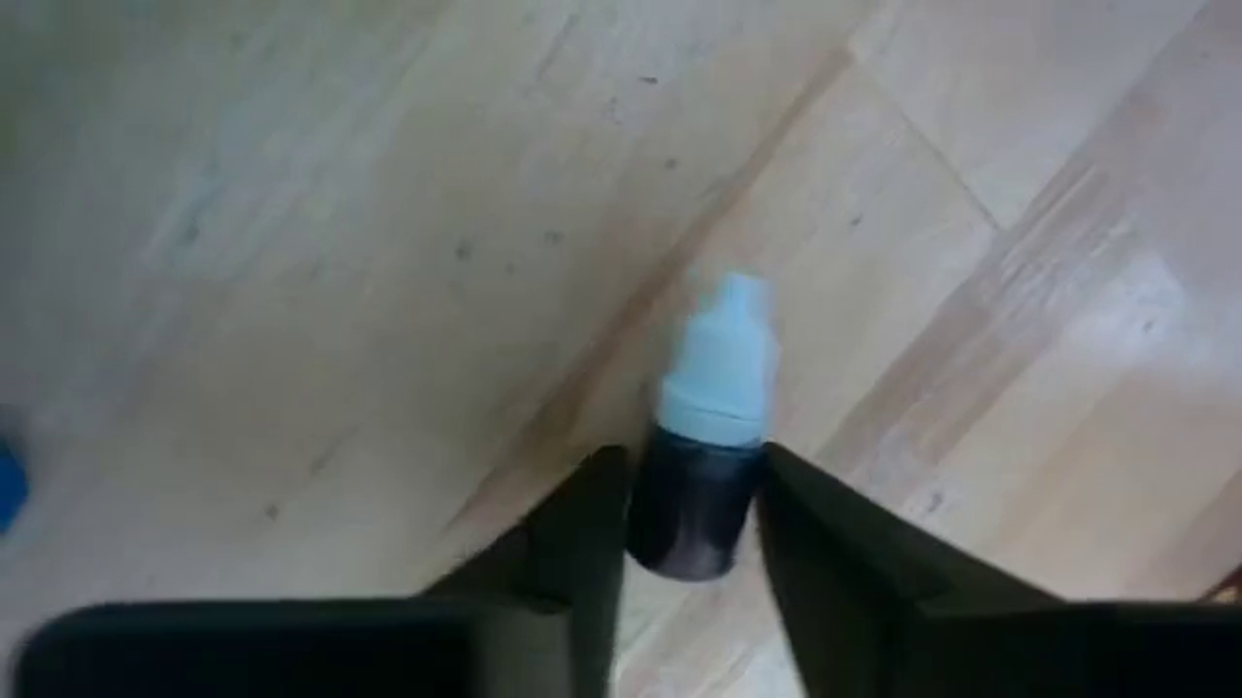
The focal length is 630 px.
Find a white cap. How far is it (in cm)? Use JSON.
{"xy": [719, 380], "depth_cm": 8.4}
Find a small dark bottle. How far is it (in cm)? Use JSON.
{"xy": [701, 468], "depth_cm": 8.6}
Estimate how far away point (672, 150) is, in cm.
7.9
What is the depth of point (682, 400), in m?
0.09
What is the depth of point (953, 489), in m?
0.10
